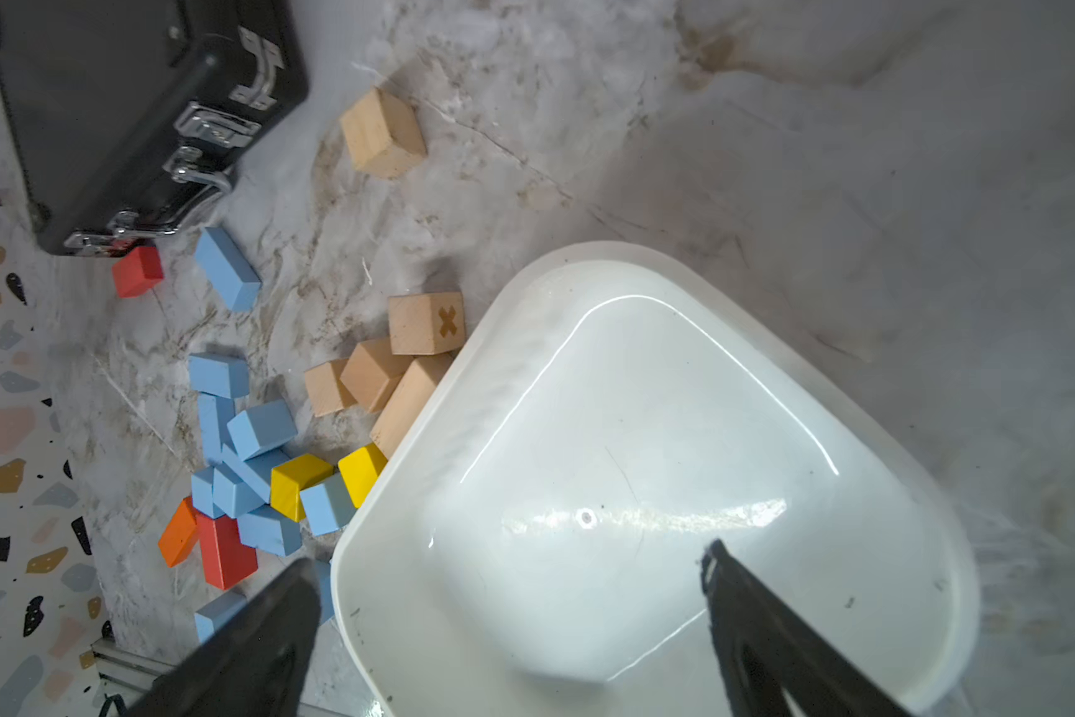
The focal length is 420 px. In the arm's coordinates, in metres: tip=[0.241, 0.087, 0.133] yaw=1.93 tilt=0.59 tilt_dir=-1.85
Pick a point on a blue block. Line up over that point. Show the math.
Blue block: pixel (231, 275)
Spot straight below the gripper: (637, 427)
Offset right in the picture ≈ -0.300 m
Offset up in the picture ≈ 0.070 m
Picture right, in the arm's axes = (cos(yaw), sin(yaw)) = (cos(1.93), sin(1.93)) = (-0.352, 0.936)
Picture up, in the arm's axes = (-sin(yaw), cos(yaw)) = (-0.936, -0.352)
Move = offset right × picture right + offset up × picture up = -0.300 × (-0.352, 0.936) + 0.070 × (-0.936, -0.352) = (0.040, -0.305) m
Goal = tip + move = (0.241, 0.087) + (0.040, -0.305) = (0.281, -0.218) m
Length of the move = √(0.040² + (-0.305)²) = 0.308 m
Already lined up (within 0.02 m)? 0.308 ≥ 0.02, so no
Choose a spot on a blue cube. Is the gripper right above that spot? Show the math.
Blue cube: pixel (269, 531)
Spot straight below the gripper: (637, 427)
Offset right in the picture ≈ -0.283 m
Offset up in the picture ≈ -0.120 m
Picture right, in the arm's axes = (cos(yaw), sin(yaw)) = (cos(1.93), sin(1.93)) = (-0.352, 0.936)
Picture up, in the arm's axes = (-sin(yaw), cos(yaw)) = (-0.936, -0.352)
Move = offset right × picture right + offset up × picture up = -0.283 × (-0.352, 0.936) + (-0.120) × (-0.936, -0.352) = (0.212, -0.223) m
Goal = tip + move = (0.241, 0.087) + (0.212, -0.223) = (0.453, -0.136) m
Length of the move = √(0.212² + (-0.223)²) = 0.308 m
Lined up (within 0.02 m)? 0.308 ≥ 0.02, so no
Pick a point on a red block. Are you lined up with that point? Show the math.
Red block: pixel (231, 559)
Spot straight below the gripper: (637, 427)
Offset right in the picture ≈ -0.332 m
Offset up in the picture ≈ -0.155 m
Picture right, in the arm's axes = (cos(yaw), sin(yaw)) = (cos(1.93), sin(1.93)) = (-0.352, 0.936)
Picture up, in the arm's axes = (-sin(yaw), cos(yaw)) = (-0.936, -0.352)
Move = offset right × picture right + offset up × picture up = -0.332 × (-0.352, 0.936) + (-0.155) × (-0.936, -0.352) = (0.262, -0.256) m
Goal = tip + move = (0.241, 0.087) + (0.262, -0.256) = (0.503, -0.169) m
Length of the move = √(0.262² + (-0.256)²) = 0.366 m
Lined up (within 0.02 m)? 0.366 ≥ 0.02, so no
